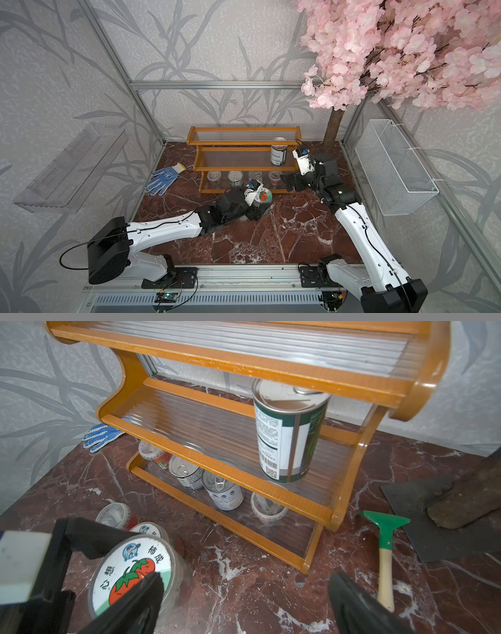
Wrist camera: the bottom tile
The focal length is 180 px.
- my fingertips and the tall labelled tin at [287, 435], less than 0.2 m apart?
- yep
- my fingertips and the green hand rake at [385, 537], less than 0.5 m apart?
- yep
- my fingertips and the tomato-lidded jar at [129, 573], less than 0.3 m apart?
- yep
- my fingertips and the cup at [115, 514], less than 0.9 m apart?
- yep
